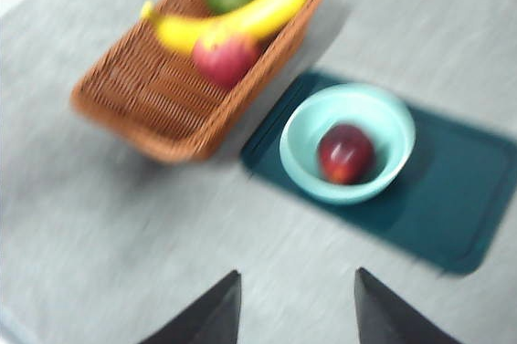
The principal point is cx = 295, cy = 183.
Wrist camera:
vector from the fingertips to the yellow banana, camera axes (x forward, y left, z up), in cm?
37.0, 6.4, 23.0

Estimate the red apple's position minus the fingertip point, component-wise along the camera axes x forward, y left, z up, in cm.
32.6, 7.8, 16.9

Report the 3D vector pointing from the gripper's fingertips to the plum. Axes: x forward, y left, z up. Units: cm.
25.3, -4.5, 5.7

